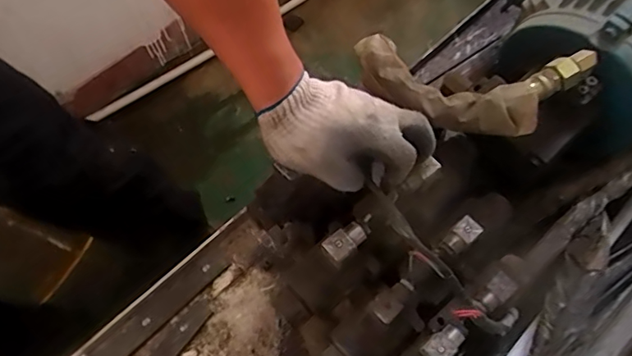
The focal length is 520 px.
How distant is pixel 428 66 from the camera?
0.866 metres

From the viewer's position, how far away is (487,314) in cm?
54.3

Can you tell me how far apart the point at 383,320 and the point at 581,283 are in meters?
0.261

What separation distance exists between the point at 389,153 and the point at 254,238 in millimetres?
349

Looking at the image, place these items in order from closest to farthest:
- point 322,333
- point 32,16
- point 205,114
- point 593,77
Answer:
point 593,77, point 322,333, point 32,16, point 205,114

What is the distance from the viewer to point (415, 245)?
0.515m

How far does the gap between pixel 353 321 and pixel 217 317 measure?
0.250 m

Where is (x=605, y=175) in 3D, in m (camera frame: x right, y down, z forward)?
(0.350, -0.002, 0.631)

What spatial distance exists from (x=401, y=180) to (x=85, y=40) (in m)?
0.773

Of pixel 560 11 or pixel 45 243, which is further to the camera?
pixel 45 243

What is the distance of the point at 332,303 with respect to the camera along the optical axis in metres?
0.523

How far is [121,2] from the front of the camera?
963 mm

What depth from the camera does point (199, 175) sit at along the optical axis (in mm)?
1212

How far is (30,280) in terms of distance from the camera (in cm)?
108.7

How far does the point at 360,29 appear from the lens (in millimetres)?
1352

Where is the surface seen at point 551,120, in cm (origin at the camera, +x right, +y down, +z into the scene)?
(25.4, -6.2, 56.3)

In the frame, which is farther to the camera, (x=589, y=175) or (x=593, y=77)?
(x=589, y=175)

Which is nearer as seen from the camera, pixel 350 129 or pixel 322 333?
pixel 350 129

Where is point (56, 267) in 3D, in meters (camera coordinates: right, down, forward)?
(-0.544, 0.188, 1.093)

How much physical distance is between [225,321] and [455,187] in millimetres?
363

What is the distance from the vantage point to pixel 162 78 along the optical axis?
4.254ft

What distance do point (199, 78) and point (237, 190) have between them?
30.0cm

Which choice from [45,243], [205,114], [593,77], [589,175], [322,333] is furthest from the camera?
[205,114]
